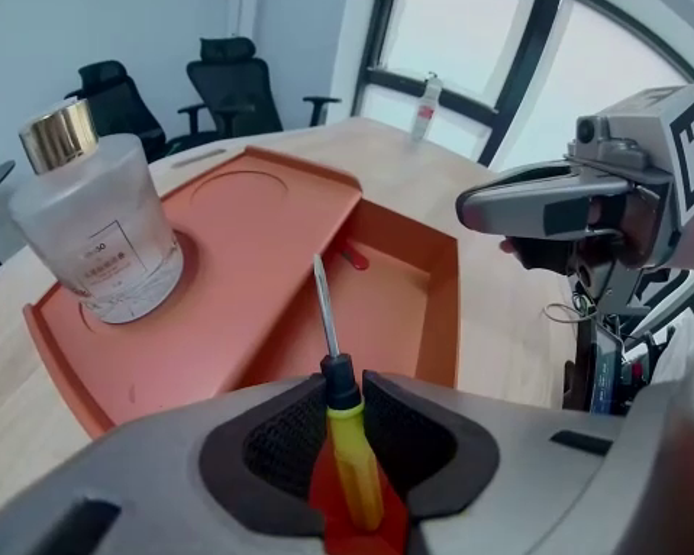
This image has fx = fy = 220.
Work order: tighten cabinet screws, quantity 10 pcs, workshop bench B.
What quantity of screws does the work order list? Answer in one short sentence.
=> The work order lists 10 pcs.
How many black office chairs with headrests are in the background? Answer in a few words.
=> Two office chairs
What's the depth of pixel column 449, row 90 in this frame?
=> 92.1cm
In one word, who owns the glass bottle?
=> Unknown
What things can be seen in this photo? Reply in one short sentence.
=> There is a screwdriver, a glass bottle, an orange box with a tray-like top, a table, office chairs, a plastic bottle, windows and robot grippers.
